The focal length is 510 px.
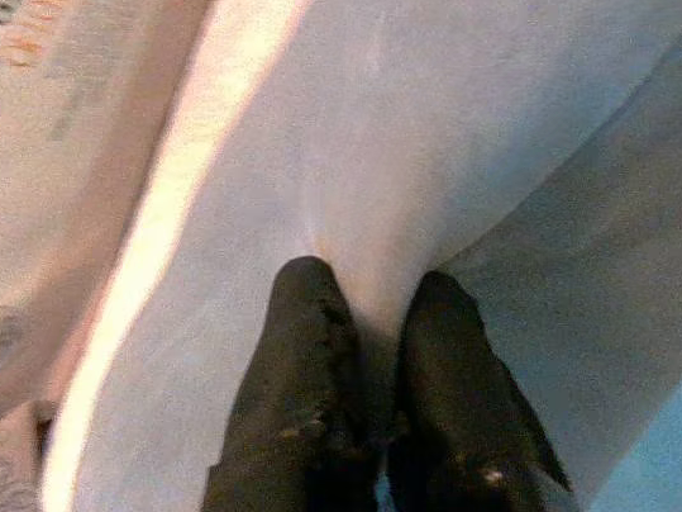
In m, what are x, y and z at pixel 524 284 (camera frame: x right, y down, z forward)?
(0.033, 0.005, 0.093)

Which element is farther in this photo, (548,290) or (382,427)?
(548,290)

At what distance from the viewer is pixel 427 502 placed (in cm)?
6.0

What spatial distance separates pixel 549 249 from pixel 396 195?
0.103ft

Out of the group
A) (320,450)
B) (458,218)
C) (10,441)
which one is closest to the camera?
(320,450)

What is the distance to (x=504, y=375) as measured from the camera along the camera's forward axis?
0.063m

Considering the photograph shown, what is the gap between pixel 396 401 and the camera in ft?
0.223

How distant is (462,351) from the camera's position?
0.065 meters

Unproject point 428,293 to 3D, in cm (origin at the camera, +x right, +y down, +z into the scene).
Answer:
(1.2, 0.5, 7.1)

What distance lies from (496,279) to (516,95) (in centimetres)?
3.1

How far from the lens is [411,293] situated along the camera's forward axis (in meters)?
0.072

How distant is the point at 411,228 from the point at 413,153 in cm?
1.4

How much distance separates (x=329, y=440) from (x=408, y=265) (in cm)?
2.7

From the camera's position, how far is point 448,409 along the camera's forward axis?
2.44 inches

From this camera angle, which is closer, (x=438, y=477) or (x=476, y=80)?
(x=438, y=477)

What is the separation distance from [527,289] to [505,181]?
0.070 feet

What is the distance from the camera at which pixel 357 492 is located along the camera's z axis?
0.061 meters

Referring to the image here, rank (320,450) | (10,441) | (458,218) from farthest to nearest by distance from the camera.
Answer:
(10,441) → (458,218) → (320,450)

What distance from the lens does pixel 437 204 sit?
8.0cm

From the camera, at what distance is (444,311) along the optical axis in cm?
6.9

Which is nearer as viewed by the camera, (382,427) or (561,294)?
(382,427)

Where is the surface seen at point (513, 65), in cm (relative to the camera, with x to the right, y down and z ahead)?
(2.9, -3.2, 8.6)
